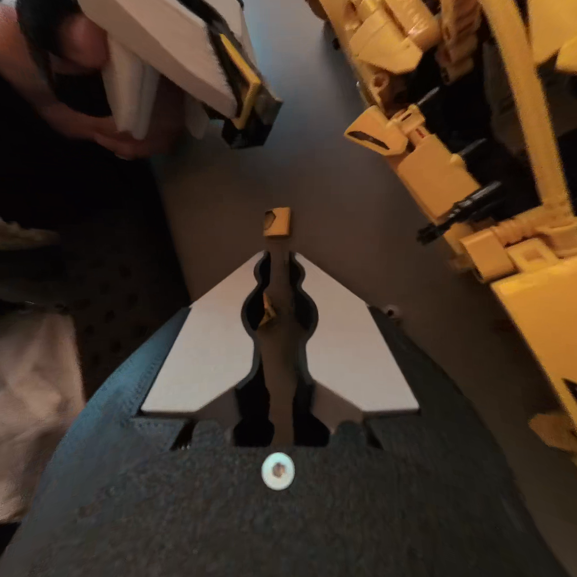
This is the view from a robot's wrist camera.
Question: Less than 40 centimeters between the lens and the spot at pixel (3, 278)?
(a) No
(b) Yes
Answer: b

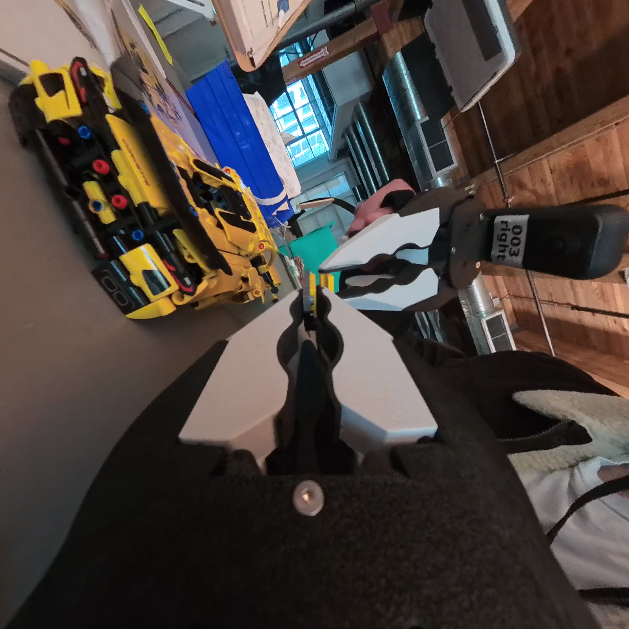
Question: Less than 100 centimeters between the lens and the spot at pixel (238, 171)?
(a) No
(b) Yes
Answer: b

